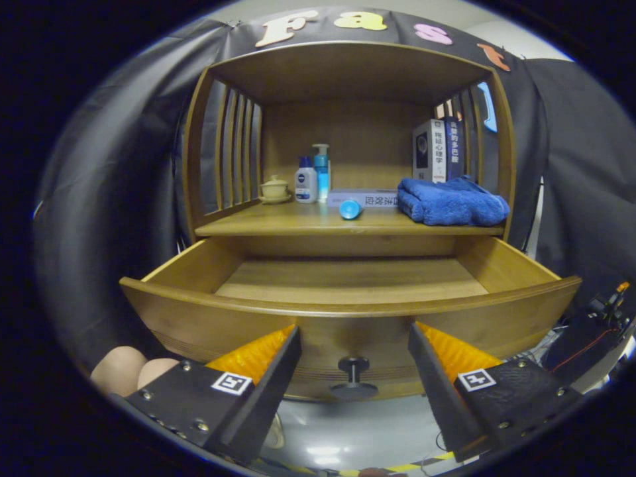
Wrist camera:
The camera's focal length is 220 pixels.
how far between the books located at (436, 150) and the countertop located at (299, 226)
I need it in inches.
14.5 in
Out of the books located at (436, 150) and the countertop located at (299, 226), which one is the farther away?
the books
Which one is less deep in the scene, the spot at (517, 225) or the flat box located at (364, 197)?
the flat box located at (364, 197)
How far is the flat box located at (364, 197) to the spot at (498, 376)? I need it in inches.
18.0 in
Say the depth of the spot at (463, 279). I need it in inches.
13.3 in
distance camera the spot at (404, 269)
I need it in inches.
15.8 in
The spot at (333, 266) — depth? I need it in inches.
17.2 in
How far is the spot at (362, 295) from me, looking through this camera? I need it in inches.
13.3 in
